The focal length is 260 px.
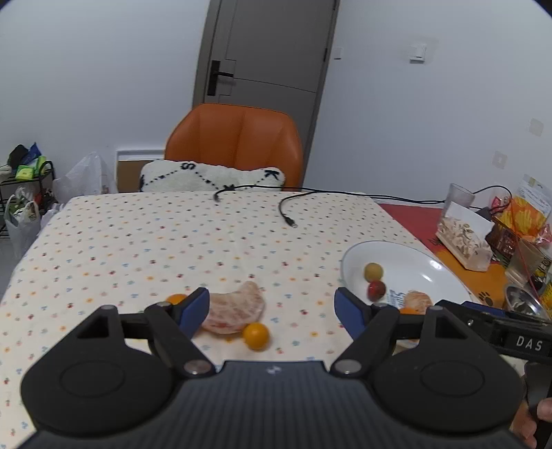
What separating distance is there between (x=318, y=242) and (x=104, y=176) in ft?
4.670

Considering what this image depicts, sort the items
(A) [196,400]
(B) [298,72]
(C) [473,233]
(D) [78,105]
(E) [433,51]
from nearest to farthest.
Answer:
(A) [196,400], (C) [473,233], (E) [433,51], (D) [78,105], (B) [298,72]

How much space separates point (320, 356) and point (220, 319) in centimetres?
10.3

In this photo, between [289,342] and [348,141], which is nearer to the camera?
[289,342]

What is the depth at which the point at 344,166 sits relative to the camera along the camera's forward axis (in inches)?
58.53

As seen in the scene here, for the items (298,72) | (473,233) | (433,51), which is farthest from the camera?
(298,72)

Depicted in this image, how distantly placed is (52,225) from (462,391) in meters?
0.500

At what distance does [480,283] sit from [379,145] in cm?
98.7

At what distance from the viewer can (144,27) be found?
103.6 centimetres

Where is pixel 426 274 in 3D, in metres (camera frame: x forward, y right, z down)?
(0.341, 0.235, 0.067)

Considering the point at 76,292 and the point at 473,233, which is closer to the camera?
the point at 76,292

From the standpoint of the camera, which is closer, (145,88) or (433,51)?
(433,51)

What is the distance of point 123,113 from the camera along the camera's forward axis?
4.219ft

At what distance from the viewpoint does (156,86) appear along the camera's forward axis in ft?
4.213

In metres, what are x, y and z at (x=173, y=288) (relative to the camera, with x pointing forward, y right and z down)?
(0.272, -0.114, 0.065)

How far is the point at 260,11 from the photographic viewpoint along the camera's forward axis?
1194 mm

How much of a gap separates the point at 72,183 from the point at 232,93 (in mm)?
1137

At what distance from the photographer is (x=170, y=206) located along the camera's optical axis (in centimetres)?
43.9

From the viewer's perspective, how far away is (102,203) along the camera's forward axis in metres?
0.401

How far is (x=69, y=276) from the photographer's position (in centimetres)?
23.9

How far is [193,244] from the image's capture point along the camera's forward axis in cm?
35.2

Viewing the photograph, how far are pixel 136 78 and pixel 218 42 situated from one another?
21.63 inches

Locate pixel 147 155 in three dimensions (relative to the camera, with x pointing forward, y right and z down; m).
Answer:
(1.455, -0.811, -0.482)
